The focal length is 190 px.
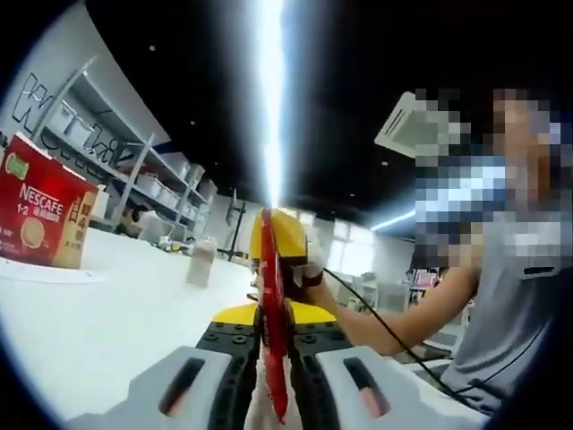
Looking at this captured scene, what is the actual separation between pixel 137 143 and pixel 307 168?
9.019 feet

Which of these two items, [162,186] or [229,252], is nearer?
[229,252]

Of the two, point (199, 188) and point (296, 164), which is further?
point (199, 188)

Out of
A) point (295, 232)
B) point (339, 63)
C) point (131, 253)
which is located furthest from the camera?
point (339, 63)

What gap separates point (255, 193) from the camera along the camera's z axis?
489.0 centimetres

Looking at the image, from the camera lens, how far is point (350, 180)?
3.199m

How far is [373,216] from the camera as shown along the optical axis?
14.414ft

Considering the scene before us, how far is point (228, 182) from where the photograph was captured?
4.598m

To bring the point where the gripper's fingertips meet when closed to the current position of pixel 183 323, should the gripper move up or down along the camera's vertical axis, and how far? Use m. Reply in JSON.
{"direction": "down", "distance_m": 0.133}

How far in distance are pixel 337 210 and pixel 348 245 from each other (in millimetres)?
943

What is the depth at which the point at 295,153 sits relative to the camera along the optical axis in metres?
2.903

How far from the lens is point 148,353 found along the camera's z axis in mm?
134

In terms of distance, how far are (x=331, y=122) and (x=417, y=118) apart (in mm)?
1063

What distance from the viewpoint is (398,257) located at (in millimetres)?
4447

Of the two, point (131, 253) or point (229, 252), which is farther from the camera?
point (229, 252)

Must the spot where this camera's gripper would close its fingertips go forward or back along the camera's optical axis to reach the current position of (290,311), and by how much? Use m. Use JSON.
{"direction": "back", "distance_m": 0.032}

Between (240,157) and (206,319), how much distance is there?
11.087 ft

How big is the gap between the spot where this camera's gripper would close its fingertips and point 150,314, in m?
0.266

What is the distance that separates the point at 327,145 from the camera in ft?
8.253

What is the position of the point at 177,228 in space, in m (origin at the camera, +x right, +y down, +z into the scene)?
(-1.343, 0.155, 2.202)

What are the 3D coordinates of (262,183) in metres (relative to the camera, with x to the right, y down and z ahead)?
(-0.409, -0.761, 4.215)

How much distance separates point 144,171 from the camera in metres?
2.379

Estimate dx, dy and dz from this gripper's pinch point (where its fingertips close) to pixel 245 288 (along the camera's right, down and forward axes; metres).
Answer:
(-0.141, 0.243, 0.600)

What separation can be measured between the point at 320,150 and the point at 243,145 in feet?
4.238

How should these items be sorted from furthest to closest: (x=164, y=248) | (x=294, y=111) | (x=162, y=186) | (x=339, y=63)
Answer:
(x=162, y=186), (x=294, y=111), (x=339, y=63), (x=164, y=248)

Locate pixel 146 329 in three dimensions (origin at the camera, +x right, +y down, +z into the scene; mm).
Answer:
(-193, 161, 183)

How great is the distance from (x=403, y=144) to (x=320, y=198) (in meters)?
2.535
